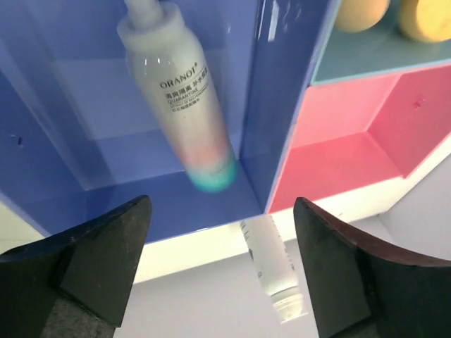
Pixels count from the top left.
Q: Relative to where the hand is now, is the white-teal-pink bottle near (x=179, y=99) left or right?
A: Pretty sure it's left.
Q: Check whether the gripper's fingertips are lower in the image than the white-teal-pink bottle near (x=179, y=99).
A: Yes.
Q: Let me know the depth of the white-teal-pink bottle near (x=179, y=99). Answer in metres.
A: Looks like 0.156 m.
